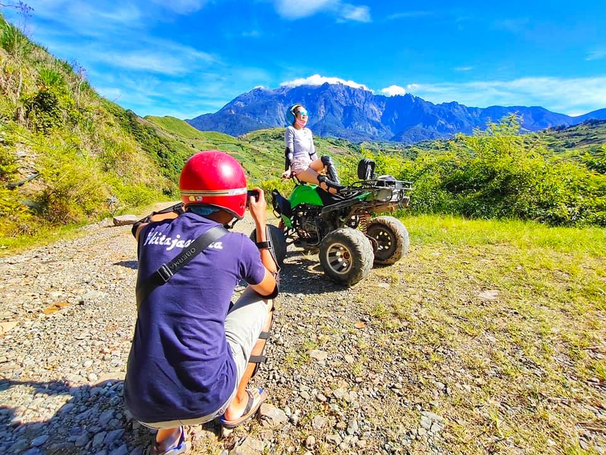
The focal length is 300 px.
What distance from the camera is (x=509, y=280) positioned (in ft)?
12.7

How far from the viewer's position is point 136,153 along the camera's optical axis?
2223 centimetres

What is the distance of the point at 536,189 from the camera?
734 centimetres

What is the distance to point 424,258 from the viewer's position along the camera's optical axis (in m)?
4.88

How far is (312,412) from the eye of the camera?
81.8 inches

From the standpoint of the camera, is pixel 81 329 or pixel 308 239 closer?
pixel 81 329

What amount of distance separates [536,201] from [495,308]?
5660 millimetres

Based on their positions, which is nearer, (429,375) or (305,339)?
(429,375)

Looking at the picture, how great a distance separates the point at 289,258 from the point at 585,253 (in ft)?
15.2

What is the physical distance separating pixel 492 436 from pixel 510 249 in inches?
159

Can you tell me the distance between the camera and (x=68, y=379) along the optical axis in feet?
7.89

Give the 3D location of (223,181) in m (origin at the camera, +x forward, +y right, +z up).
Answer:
(1.67, -0.45, 0.26)

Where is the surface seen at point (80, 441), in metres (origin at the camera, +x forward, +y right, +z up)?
(1.88, -1.40, -1.34)

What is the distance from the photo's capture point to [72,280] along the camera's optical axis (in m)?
4.30

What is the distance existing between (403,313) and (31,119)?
12952 millimetres

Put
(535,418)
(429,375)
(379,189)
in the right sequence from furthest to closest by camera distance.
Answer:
(379,189), (429,375), (535,418)

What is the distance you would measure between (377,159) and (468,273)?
678 cm

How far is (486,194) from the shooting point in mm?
8062

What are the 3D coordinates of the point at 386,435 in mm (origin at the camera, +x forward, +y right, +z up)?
(1888, 524, -1310)

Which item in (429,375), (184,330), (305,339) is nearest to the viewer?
(184,330)

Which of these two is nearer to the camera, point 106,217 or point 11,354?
point 11,354

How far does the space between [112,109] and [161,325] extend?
100 ft

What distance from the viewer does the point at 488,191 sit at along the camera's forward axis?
26.4 feet
